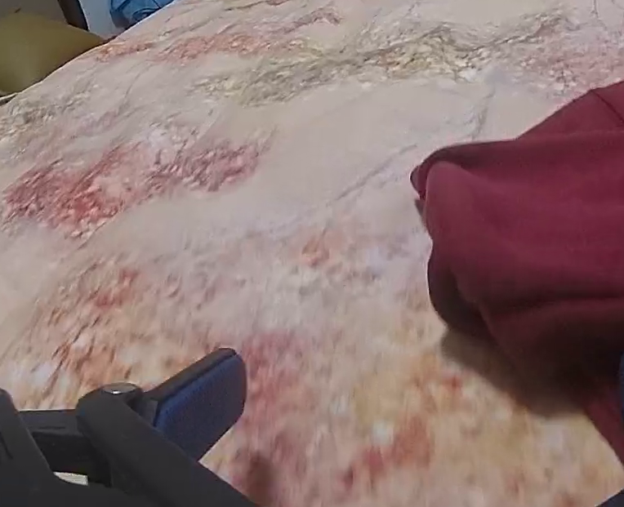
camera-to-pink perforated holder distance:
not in view
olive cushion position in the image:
(9, 50)
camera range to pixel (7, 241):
38.4 cm
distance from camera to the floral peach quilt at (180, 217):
31.9 cm
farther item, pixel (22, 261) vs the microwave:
not in the image
